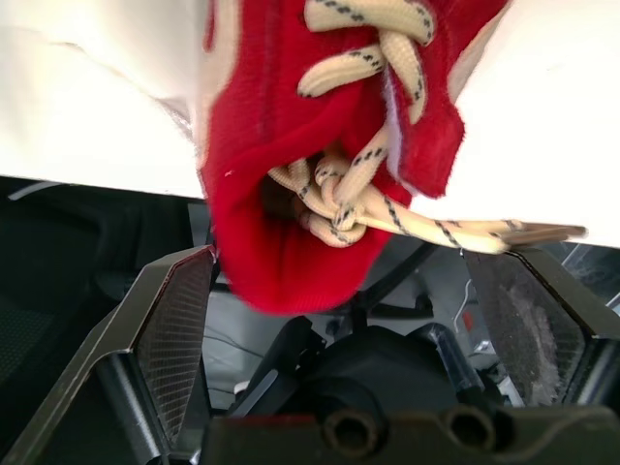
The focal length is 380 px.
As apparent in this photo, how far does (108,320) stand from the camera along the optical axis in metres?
0.067

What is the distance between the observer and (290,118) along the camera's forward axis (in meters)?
0.071

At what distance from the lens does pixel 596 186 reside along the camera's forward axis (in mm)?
152

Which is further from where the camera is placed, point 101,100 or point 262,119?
point 101,100

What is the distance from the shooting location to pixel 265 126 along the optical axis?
0.072 meters

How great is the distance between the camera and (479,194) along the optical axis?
15.7cm

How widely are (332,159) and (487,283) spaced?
4.8 cm

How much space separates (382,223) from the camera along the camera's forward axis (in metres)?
0.077

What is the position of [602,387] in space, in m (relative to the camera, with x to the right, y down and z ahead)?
(0.049, 0.026, 0.062)

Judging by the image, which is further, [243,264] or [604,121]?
[604,121]

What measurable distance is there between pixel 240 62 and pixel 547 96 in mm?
111

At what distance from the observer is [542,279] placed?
7.2 cm

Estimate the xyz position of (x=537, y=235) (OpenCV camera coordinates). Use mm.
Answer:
(41, 1, 68)

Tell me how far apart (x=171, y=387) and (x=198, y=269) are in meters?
0.030

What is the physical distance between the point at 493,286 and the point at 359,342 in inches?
28.60

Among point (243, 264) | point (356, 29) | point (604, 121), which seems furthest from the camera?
point (604, 121)

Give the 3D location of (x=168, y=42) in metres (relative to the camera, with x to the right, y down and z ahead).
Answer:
(-0.043, -0.057, 0.114)

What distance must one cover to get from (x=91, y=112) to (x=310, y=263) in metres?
0.096

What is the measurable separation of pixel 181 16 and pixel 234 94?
5.6cm

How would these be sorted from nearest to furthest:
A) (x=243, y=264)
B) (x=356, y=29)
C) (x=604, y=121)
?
1. (x=356, y=29)
2. (x=243, y=264)
3. (x=604, y=121)

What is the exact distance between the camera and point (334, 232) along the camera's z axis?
87mm

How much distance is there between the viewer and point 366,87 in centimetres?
7.1
